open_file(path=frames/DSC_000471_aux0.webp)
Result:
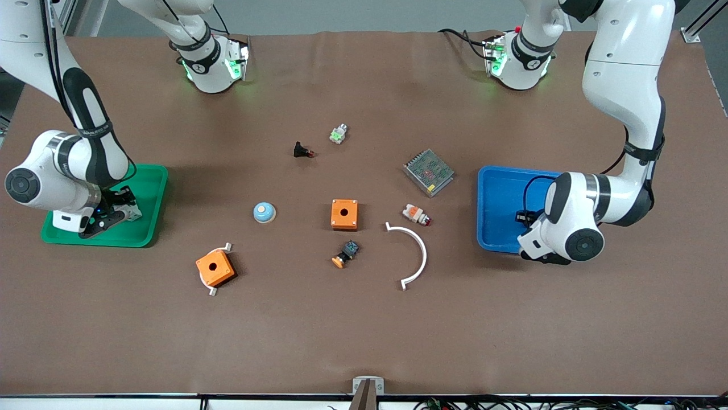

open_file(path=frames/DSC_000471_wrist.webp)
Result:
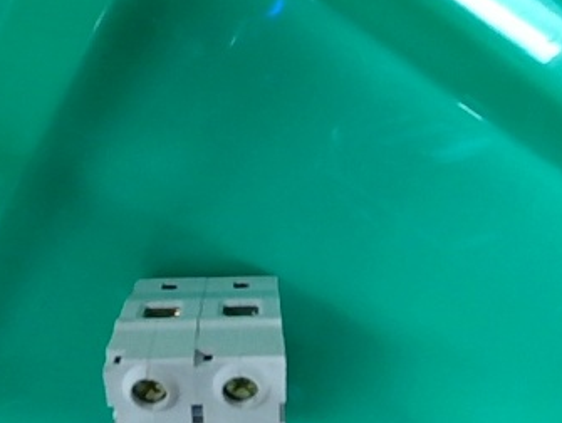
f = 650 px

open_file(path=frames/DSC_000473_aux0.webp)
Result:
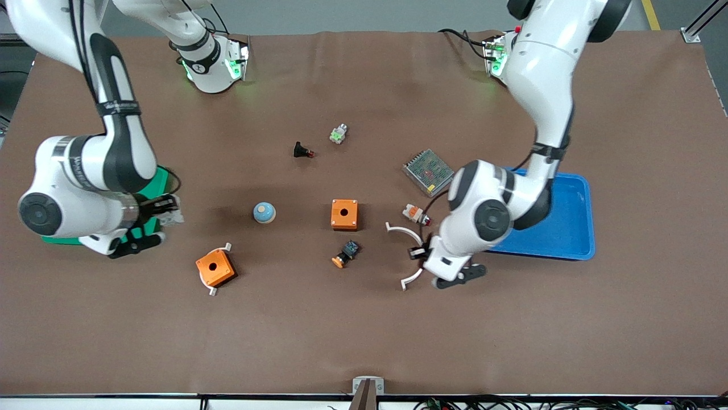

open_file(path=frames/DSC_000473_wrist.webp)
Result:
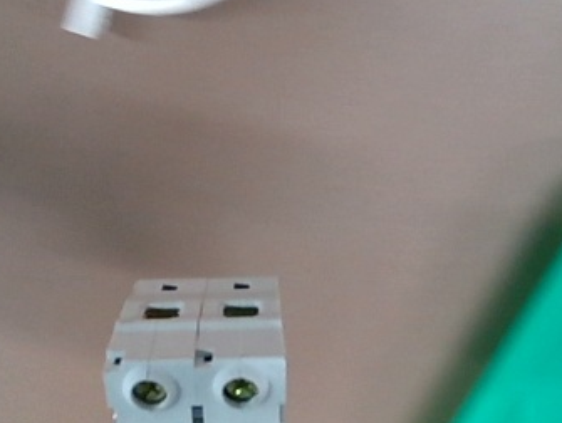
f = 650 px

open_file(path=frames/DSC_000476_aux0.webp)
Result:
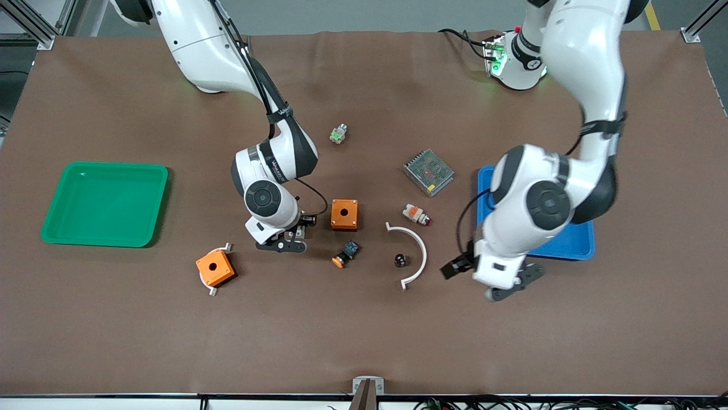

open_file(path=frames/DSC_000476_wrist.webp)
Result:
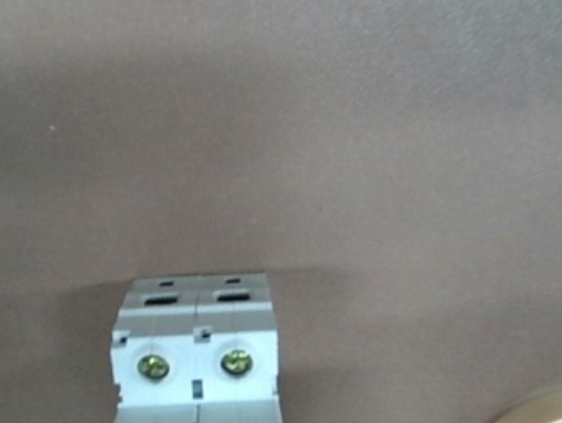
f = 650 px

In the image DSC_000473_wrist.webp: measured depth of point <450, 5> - 26.9 centimetres
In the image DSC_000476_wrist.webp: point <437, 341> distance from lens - 18.6 centimetres
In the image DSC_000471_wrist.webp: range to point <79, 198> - 15.8 centimetres
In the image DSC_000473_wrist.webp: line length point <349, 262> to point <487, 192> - 7.3 centimetres
